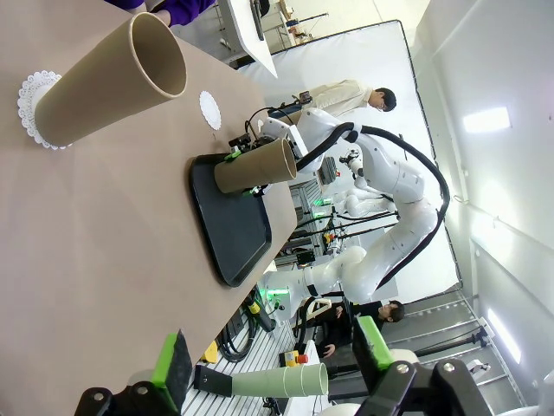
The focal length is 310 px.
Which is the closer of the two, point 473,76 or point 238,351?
point 238,351

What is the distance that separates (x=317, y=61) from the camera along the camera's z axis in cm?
316.9

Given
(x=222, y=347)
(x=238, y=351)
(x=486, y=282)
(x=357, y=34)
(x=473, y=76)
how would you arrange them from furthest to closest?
(x=486, y=282) → (x=357, y=34) → (x=473, y=76) → (x=238, y=351) → (x=222, y=347)

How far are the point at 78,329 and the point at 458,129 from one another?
13.959 feet

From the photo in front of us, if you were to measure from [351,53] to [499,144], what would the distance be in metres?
1.870

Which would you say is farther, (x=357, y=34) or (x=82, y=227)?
(x=357, y=34)

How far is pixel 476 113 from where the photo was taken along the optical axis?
284.1 centimetres

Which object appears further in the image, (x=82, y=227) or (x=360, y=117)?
(x=360, y=117)

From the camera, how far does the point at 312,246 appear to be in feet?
8.870

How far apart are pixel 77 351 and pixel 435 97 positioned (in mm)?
4446

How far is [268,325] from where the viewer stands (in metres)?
0.984

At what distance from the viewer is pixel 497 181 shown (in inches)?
109.76

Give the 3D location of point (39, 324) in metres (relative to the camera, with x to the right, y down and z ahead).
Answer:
(-0.204, 0.096, 0.209)

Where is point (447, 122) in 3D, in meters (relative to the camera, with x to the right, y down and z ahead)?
(2.347, -1.223, 3.624)

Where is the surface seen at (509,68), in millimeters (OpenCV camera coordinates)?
(2098, -1285, 1988)

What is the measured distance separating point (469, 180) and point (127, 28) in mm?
4190

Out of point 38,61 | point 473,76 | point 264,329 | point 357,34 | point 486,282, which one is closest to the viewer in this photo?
point 38,61

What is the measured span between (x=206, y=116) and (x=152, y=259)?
406 millimetres

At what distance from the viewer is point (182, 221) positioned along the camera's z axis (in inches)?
19.53

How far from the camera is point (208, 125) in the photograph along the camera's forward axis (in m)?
0.693

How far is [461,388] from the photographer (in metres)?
0.071

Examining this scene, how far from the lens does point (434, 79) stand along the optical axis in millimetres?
3543

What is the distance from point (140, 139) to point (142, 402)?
414 millimetres
